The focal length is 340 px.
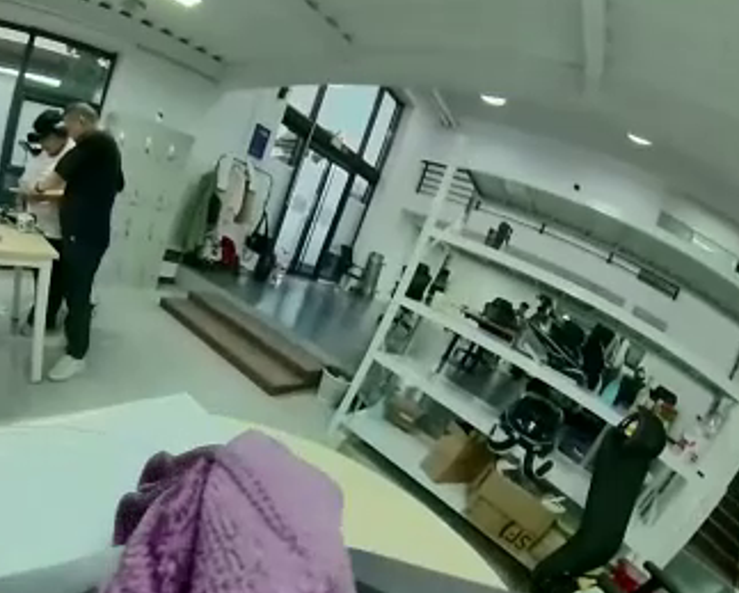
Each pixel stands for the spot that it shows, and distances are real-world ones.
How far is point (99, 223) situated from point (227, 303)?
2002mm

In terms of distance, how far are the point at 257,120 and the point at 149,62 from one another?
164.8 cm

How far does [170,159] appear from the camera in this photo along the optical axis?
3.253 metres

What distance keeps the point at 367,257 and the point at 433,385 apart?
21.141 feet

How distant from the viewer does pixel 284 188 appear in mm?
5704

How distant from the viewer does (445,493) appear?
1.806 m

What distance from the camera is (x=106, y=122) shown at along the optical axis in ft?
9.044

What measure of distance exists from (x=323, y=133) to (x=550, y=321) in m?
5.275

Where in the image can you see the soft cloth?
(229, 580)

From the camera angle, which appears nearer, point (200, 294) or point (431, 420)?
point (431, 420)

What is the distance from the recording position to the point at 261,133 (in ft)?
15.257

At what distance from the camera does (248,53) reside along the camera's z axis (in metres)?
3.392

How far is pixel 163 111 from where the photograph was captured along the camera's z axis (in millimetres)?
3381

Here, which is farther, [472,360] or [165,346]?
[472,360]

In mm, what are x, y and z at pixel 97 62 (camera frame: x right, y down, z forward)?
(-2602, -2762, 2730)

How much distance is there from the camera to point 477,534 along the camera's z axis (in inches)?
69.62

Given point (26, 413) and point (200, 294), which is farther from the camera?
point (200, 294)

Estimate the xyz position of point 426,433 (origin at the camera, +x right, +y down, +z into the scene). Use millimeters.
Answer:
(447, 951, 2448)
